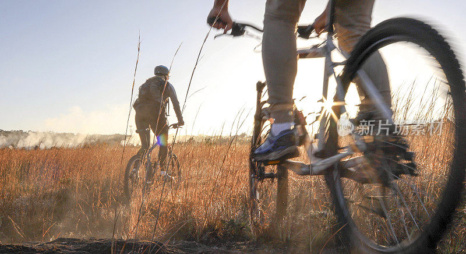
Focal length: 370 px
What's the camera depth reading for the bicycle handlebar at (242, 28)? Use metres.
Somewhere near 1.87 meters.
What's the camera depth reading for the bicycle tire at (258, 186)? Use metres.
Somewhere near 2.00 meters.
What's the camera depth reading for the brake lever at (235, 31)? Use metres.
Somewhere near 1.86 meters.
What's the camera depth reading for the spot at pixel (361, 57)? Use metres.
Somewhere near 1.30 meters.
What's the camera depth reading for the spot at pixel (284, 121)? Use metres.
Somewhere near 1.56 meters.
What's the camera depth reading for the spot at pixel (329, 165)? Use metres.
Somewhere near 1.40 meters.
At what distance from the camera does the spot at pixel (240, 203) appear? Use metres.
That's 2.09 meters.
The brake lever at (235, 31) from the bicycle tire at (258, 186), distance? Use metres.
roughly 0.83 meters
